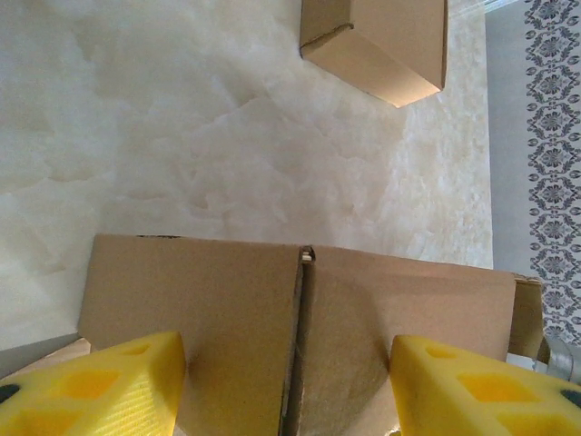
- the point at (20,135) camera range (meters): 0.163
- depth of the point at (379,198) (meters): 0.363
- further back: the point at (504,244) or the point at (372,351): point at (504,244)
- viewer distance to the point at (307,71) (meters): 0.292
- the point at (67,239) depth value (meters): 0.176
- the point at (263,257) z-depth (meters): 0.085
